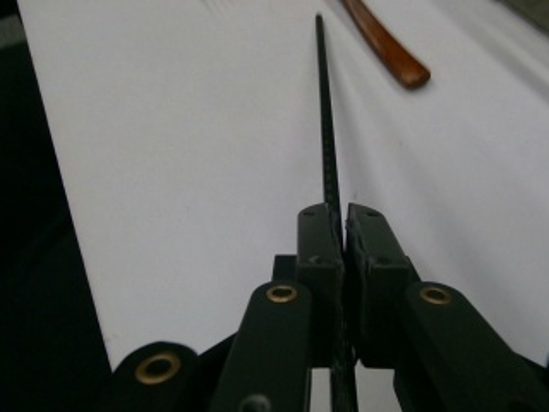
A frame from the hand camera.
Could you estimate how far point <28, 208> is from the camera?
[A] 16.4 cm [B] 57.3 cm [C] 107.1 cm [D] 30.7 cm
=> [D]
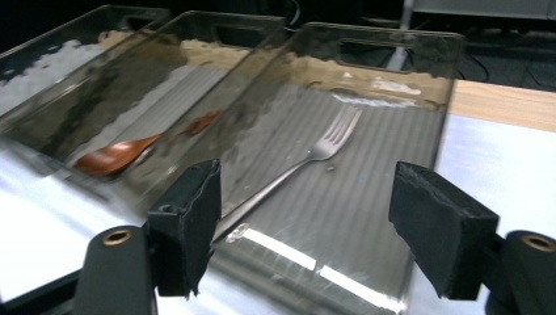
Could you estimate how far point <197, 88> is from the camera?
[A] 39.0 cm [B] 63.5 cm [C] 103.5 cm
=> [A]
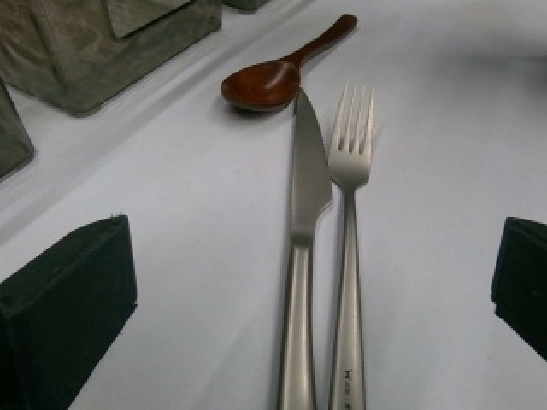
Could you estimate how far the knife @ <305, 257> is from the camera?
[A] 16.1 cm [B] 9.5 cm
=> [A]
